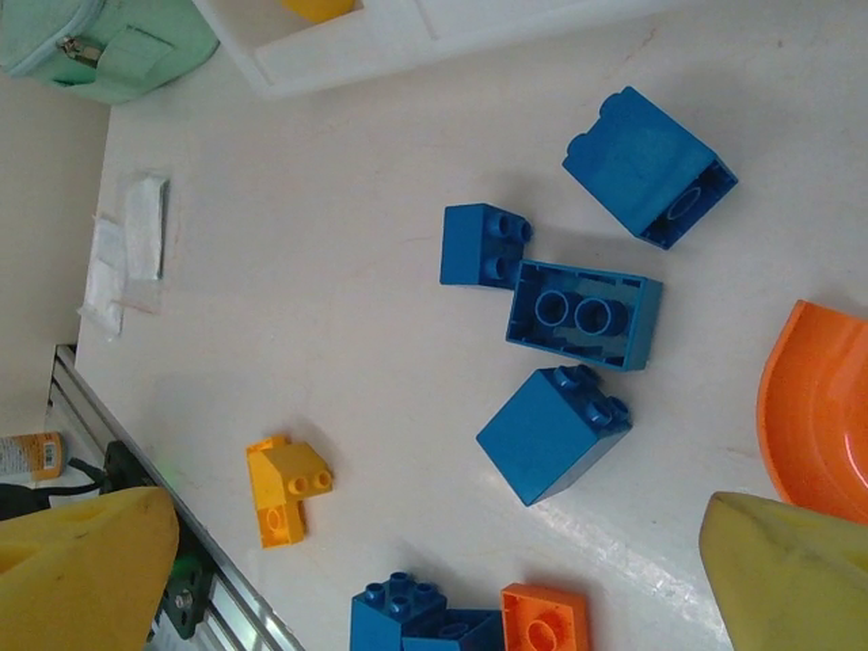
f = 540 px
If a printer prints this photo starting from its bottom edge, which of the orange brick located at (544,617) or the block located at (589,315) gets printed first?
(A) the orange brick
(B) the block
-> (A) the orange brick
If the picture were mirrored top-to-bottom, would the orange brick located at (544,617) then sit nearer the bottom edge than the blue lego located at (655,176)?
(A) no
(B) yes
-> (A) no
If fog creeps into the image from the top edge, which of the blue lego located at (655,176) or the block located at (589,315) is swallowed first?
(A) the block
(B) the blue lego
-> (B) the blue lego
